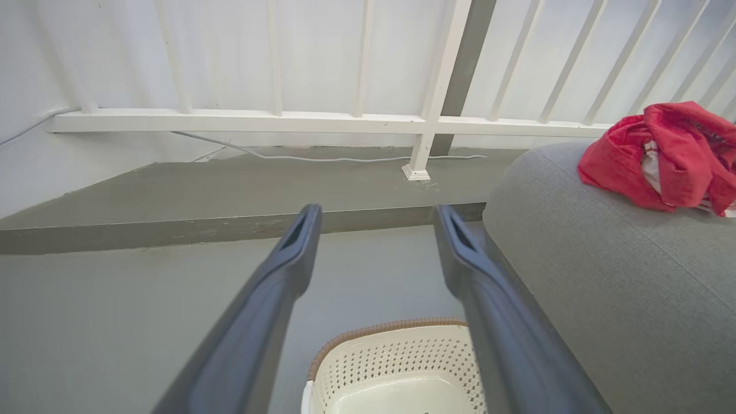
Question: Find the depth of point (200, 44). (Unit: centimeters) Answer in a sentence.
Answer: The camera depth at point (200, 44) is 75 centimeters.

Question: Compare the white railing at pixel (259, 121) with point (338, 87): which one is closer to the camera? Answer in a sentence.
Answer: Checking the white railing at pixel (259, 121) against point (338, 87), the one with less depth is the white railing at pixel (259, 121).

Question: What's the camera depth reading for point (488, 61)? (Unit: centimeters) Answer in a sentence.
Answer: The photo places point (488, 61) at a depth of 92 centimeters.

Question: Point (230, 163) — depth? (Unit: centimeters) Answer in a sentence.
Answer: The camera depth at point (230, 163) is 82 centimeters.

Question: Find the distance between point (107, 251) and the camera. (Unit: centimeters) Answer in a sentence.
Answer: Seen from the camera, point (107, 251) lies at a depth of 61 centimeters.

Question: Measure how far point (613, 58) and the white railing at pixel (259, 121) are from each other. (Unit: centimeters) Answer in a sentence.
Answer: The segment joining point (613, 58) and the white railing at pixel (259, 121) has a length of 111 centimeters.

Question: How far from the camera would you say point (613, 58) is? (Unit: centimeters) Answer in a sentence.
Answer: The photo places point (613, 58) at a depth of 87 centimeters.

